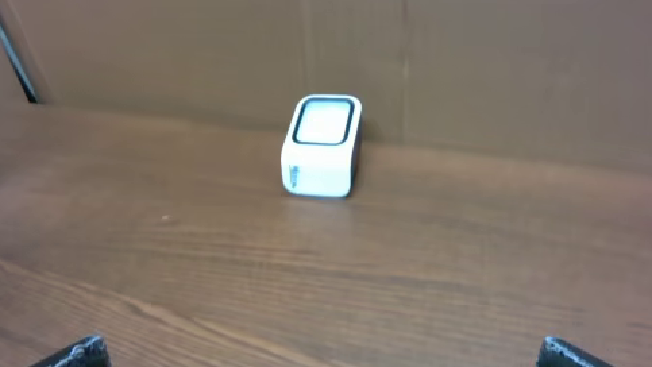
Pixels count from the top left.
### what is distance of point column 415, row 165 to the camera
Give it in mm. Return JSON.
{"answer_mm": 605}

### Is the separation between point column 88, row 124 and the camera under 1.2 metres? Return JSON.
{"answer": true}

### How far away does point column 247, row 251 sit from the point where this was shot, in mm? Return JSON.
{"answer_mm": 488}

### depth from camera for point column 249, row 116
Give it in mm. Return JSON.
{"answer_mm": 753}

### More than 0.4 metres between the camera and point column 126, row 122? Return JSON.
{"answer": true}

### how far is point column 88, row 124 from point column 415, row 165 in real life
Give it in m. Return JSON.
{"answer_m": 0.612}

